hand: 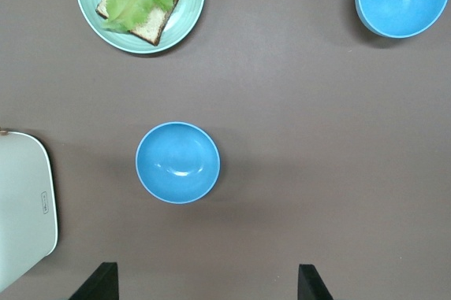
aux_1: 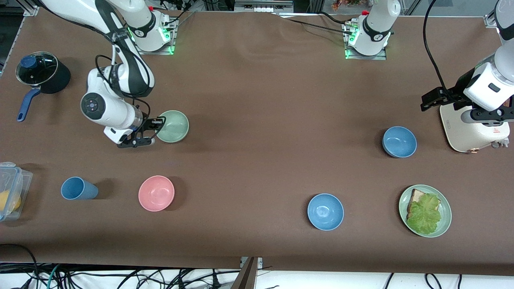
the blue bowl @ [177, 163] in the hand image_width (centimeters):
13.9
